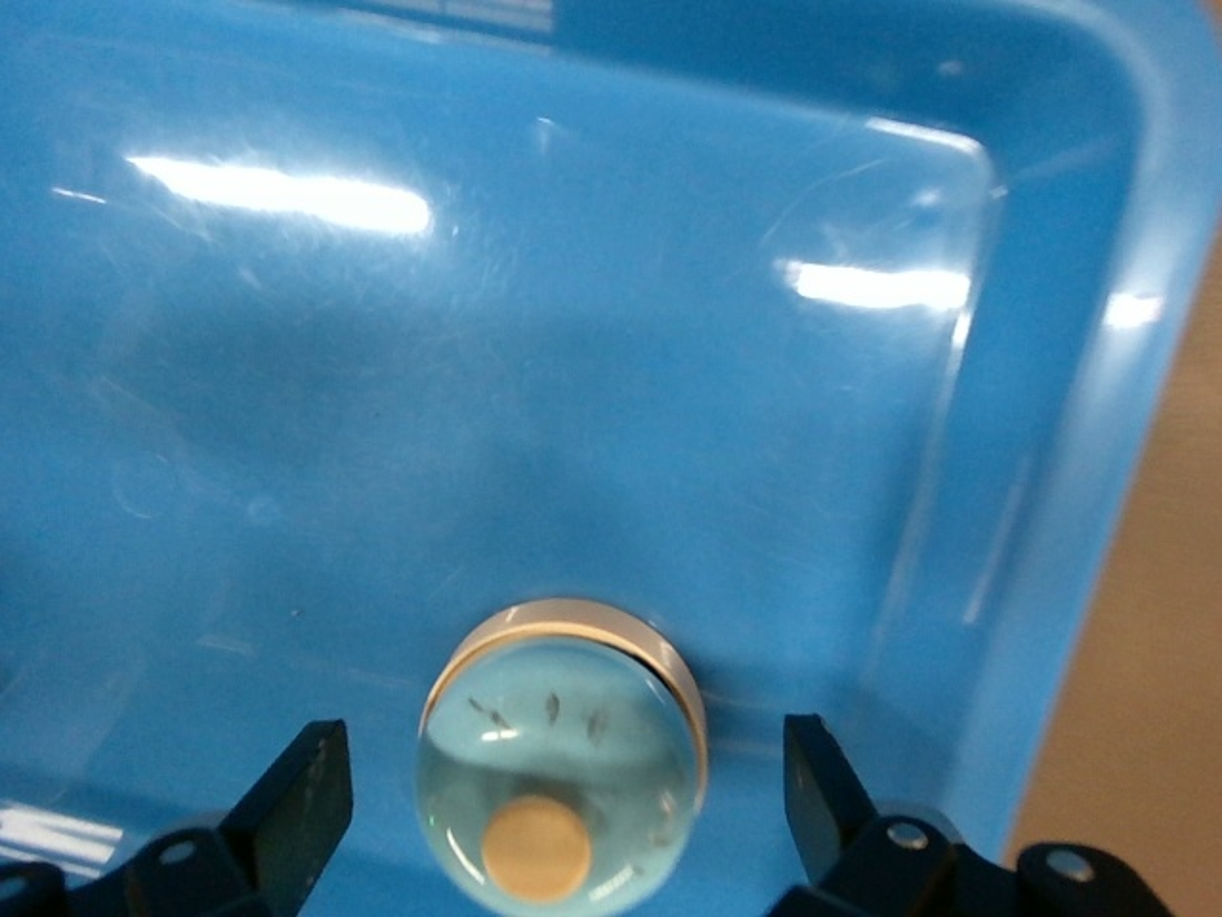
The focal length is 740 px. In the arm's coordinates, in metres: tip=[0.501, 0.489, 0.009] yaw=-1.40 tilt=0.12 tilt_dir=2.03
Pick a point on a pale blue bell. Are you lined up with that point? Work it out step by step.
Pale blue bell: at (560, 755)
Spot straight below the gripper: (567, 730)
Gap right in the image: about 0.003 m
Gap up in the image: about 0.008 m (measured in the arm's xy plane; from this camera angle, the point appears below the landing spot)
Image right, in the arm's axes = (cos(yaw), sin(yaw)) = (cos(-1.40), sin(-1.40)) = (0.170, -0.985)
Image up, in the arm's axes = (-sin(yaw), cos(yaw)) = (0.985, 0.170)
Move = gap right * image right + gap up * image up = 0.003 * (0.170, -0.985) + 0.008 * (0.985, 0.170) = (0.008, -0.002) m
Target = tip + move = (0.501, 0.489) + (0.008, -0.002) = (0.509, 0.487) m
Length of the move = sqrt(0.008^2 + (-0.002)^2) = 0.008 m
Lined up (within 0.02 m)? 0.008 < 0.02, so yes
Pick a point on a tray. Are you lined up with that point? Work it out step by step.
Tray: at (573, 383)
Spot straight below the gripper: (567, 730)
Gap right in the image: about 0.002 m
Gap up in the image: about 0.076 m
Image right, in the arm's axes = (cos(yaw), sin(yaw)) = (cos(-1.40), sin(-1.40)) = (0.170, -0.985)
Image up, in the arm's axes = (-sin(yaw), cos(yaw)) = (0.985, 0.170)
Move = gap right * image right + gap up * image up = 0.002 * (0.170, -0.985) + 0.076 * (0.985, 0.170) = (0.075, 0.011) m
Target = tip + move = (0.501, 0.489) + (0.075, 0.011) = (0.576, 0.500) m
Length of the move = sqrt(0.075^2 + 0.011^2) = 0.076 m
Lined up (within 0.02 m)? 0.076 >= 0.02, so no
